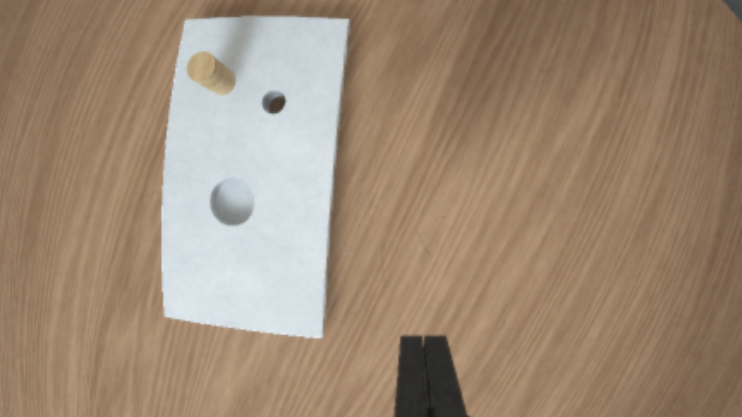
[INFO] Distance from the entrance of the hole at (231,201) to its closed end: 0.3 inches
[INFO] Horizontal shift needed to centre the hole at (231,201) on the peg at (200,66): 2.1 inches
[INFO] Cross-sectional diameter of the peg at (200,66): 0.5 inches
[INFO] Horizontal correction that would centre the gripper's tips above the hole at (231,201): 3.3 inches
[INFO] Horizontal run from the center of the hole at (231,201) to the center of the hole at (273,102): 1.8 inches
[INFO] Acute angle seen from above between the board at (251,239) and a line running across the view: 85 deg
